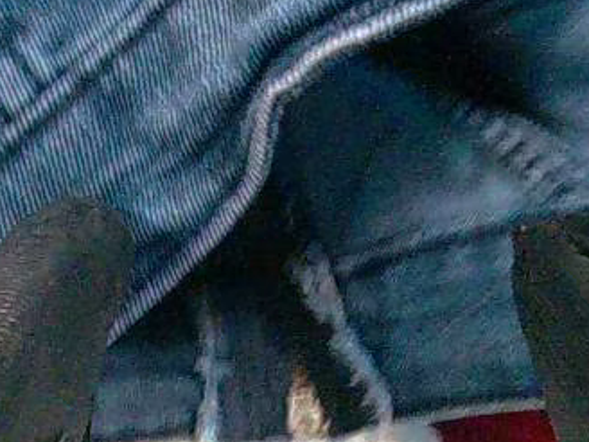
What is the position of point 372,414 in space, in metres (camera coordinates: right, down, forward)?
(0.014, 0.035, 0.137)

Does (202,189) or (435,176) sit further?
(435,176)

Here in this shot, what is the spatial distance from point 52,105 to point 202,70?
0.026 metres

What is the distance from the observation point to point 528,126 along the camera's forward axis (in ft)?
0.473

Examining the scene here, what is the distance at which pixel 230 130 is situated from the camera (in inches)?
4.30

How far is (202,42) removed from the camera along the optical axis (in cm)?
11.1

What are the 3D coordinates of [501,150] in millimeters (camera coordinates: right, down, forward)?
(40, -14, 143)

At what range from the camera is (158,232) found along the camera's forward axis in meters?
0.113

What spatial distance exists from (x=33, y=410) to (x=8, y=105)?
0.216ft

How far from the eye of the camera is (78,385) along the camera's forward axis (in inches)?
3.13

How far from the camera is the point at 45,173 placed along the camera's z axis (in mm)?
117

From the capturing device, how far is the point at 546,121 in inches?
5.66

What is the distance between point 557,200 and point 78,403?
0.096 meters

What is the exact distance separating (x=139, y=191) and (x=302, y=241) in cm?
3.8

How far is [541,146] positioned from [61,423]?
104 millimetres

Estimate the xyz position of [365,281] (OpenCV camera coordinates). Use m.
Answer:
(0.013, 0.011, 0.137)

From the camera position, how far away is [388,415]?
139 millimetres

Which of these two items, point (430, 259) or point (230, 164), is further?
point (430, 259)

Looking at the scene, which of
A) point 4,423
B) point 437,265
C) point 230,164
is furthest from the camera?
point 437,265

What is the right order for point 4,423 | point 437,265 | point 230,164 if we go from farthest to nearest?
1. point 437,265
2. point 230,164
3. point 4,423

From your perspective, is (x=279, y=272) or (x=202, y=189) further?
(x=279, y=272)

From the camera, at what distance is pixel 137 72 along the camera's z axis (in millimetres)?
114
